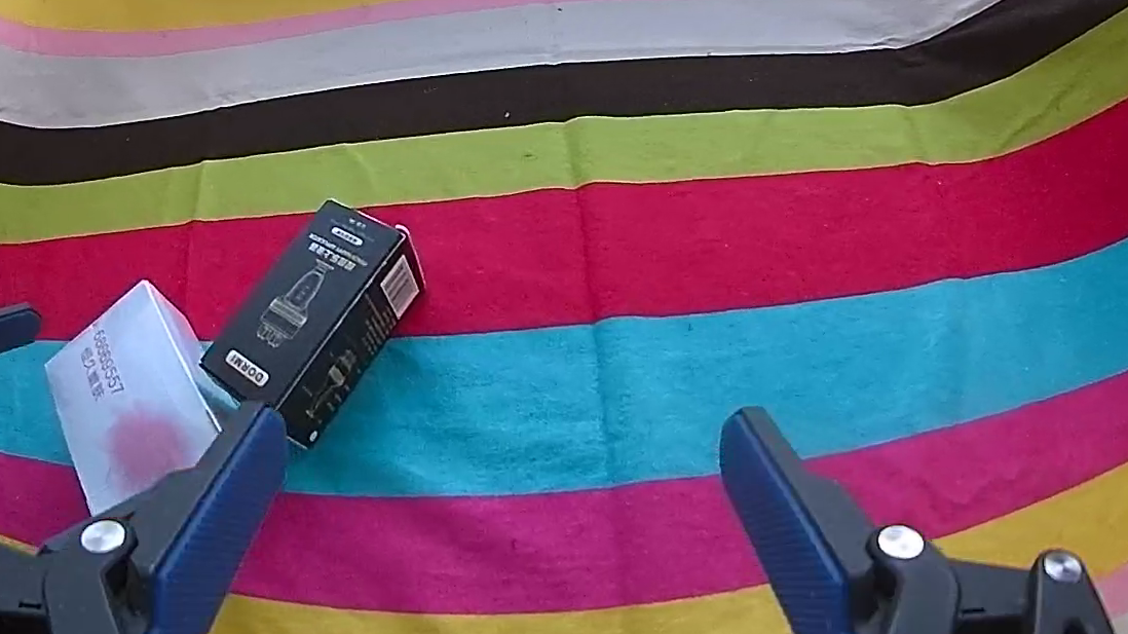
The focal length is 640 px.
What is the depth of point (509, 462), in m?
0.212
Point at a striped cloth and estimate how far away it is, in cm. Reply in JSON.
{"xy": [794, 80], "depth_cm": 30.5}
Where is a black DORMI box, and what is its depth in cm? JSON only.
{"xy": [315, 322], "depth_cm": 20.8}
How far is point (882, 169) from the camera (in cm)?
26.6
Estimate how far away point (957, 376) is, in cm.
20.3
